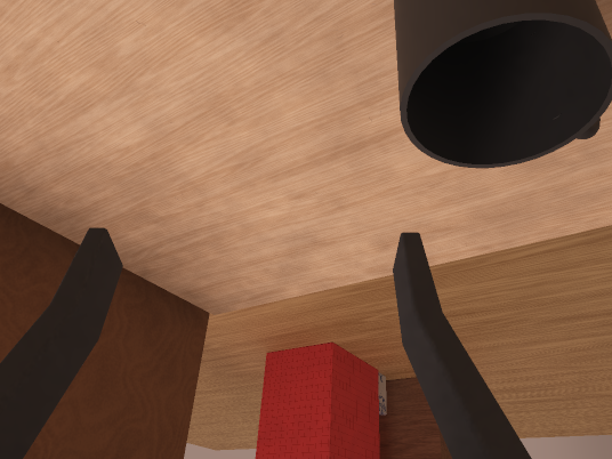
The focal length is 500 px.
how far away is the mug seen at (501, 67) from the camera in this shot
About 28.8 centimeters.
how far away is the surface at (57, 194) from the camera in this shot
About 48.6 centimeters.
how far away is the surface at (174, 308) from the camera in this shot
About 69.4 centimeters.
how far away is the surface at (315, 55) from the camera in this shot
About 32.8 centimeters.
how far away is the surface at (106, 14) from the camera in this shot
About 31.1 centimeters.
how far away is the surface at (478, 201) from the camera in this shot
About 45.3 centimeters.
